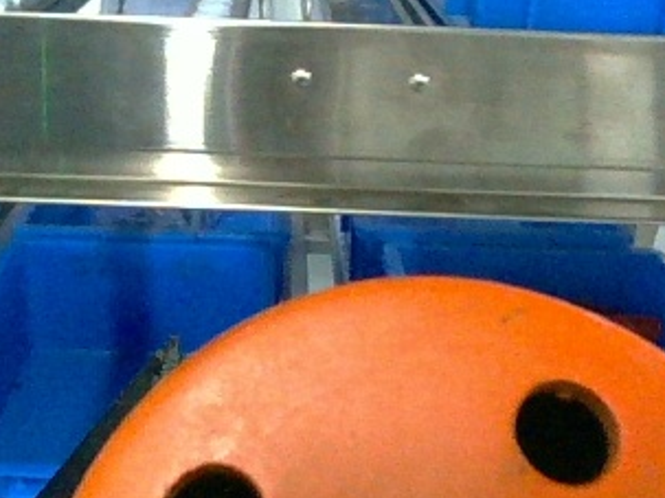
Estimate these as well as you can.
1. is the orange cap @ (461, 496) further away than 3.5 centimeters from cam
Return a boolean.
true
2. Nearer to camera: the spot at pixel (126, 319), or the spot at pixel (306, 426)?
the spot at pixel (306, 426)
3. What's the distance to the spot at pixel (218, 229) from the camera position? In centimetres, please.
~111.0 centimeters
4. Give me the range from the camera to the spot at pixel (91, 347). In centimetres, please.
~112.6 centimeters
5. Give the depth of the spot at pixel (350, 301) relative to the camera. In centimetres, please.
~8.1 centimeters
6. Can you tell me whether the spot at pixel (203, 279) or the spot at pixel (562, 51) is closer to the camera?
the spot at pixel (562, 51)
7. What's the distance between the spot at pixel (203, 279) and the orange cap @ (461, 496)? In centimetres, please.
~103.9 centimeters
